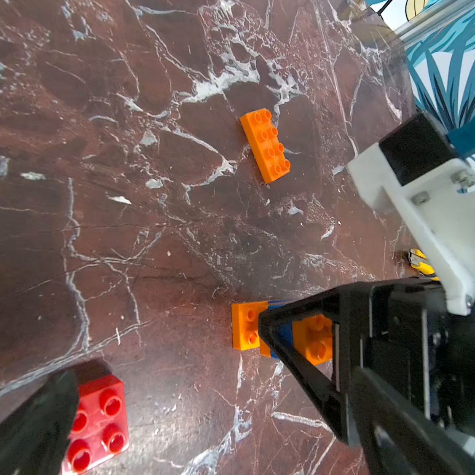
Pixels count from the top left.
The red brick at (100, 425): left or right of the hand?
Answer: left
If I'm looking through this camera, how far away is the red brick at (100, 425), in centimeters?
Answer: 14.1 cm
